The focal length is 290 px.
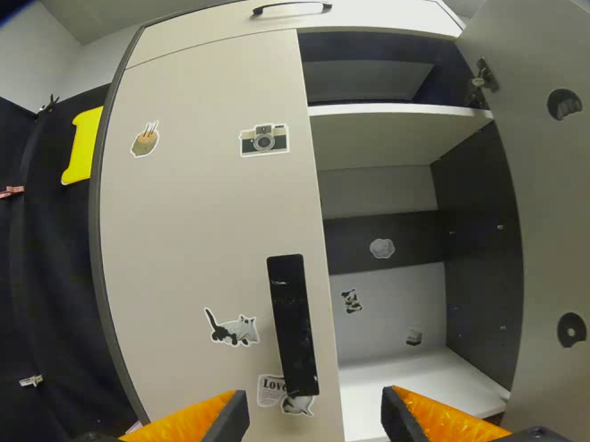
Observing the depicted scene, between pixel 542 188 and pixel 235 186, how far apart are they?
320 millimetres

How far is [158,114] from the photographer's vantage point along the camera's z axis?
30.1cm

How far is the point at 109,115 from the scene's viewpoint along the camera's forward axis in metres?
0.309

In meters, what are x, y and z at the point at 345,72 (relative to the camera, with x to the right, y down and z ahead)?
(0.085, -0.314, 0.454)

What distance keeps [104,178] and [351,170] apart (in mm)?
462

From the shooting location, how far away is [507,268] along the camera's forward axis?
0.309 m

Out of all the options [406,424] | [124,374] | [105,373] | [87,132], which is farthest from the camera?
[87,132]

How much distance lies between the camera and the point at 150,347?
26.6 centimetres

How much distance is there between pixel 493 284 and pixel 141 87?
0.601 metres

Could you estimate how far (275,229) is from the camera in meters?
0.271

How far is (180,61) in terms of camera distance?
12.38 inches

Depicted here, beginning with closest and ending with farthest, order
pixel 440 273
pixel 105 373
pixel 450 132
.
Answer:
pixel 450 132, pixel 440 273, pixel 105 373

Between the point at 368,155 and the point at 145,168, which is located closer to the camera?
the point at 145,168

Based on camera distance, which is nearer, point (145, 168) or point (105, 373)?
point (145, 168)

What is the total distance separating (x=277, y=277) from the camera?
0.753 ft

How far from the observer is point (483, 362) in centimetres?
35.4

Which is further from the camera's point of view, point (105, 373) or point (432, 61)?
point (105, 373)

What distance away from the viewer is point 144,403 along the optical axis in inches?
10.17

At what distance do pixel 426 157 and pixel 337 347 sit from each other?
1.592 feet

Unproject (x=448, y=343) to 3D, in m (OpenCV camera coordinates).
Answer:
(0.342, 0.300, 0.516)

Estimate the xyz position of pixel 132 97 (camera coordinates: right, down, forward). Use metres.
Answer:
(-0.219, -0.199, 0.310)

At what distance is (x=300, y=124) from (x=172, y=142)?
14.3cm

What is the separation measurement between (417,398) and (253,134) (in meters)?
0.289
